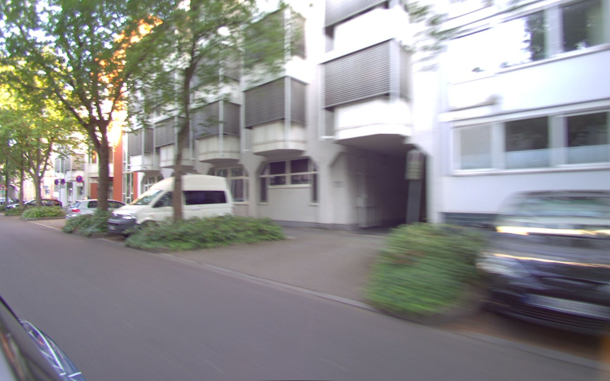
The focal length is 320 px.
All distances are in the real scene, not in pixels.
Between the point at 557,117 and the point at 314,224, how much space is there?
9.28m

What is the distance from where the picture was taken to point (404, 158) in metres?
17.1

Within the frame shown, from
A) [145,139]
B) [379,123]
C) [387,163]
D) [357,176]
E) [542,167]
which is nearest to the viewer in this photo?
[542,167]

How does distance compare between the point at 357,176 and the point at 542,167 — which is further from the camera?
the point at 357,176

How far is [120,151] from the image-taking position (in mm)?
29288

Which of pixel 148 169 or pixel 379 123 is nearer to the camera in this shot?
pixel 379 123

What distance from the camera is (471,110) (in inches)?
377

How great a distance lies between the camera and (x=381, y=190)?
15.1 m

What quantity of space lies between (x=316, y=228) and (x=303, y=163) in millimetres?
2865

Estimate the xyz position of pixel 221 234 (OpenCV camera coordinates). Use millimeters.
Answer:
(-2409, 1340, 9686)

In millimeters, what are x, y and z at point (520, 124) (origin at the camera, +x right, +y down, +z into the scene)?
(7749, -2203, 11145)

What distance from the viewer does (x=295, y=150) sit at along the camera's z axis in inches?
553

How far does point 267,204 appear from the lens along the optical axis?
15932mm

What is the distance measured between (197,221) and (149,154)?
13.6 meters

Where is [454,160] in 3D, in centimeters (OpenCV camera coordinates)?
(481, -87, 988)

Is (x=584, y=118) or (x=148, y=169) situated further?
(x=148, y=169)

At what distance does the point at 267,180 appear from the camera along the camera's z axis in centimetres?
1595

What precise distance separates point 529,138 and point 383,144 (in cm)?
572

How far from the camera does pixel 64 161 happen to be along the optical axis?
32067mm

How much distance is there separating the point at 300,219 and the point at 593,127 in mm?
11565

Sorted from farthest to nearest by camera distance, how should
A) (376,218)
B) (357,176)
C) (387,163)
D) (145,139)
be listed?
(145,139) → (387,163) → (376,218) → (357,176)

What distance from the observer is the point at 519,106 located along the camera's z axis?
28.8ft

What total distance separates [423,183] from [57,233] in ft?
64.5
